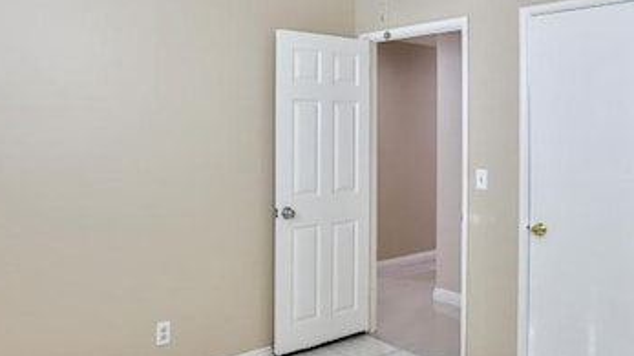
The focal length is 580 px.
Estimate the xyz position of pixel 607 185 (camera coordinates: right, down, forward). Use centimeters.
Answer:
(136, 3, 285)

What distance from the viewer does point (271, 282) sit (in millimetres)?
3627

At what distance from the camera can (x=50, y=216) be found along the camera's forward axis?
106 inches

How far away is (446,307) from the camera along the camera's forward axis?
4798mm

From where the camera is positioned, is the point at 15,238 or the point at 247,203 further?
the point at 247,203

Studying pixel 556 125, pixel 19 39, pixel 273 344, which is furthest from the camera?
pixel 273 344

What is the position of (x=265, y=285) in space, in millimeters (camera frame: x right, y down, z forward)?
(-325, 660, 3608)

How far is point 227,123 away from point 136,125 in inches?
22.5

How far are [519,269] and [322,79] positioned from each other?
1.57 m

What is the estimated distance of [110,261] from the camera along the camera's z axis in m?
2.92

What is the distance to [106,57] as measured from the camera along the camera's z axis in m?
2.82

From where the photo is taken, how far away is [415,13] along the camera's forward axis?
141 inches

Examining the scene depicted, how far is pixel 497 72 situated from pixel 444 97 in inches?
62.2

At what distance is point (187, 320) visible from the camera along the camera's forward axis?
3251 mm

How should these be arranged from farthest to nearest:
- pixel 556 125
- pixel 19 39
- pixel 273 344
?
pixel 273 344 > pixel 556 125 > pixel 19 39

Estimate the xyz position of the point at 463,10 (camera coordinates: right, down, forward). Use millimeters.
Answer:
(836, -974, 3355)

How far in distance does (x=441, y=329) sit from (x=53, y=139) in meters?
2.94

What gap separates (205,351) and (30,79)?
5.85 feet

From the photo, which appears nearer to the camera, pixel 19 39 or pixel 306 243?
pixel 19 39

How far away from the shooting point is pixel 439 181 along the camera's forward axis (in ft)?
16.7

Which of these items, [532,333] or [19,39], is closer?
[19,39]

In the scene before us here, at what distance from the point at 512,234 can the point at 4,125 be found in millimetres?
2623

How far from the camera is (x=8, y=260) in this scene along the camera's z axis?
2594 mm
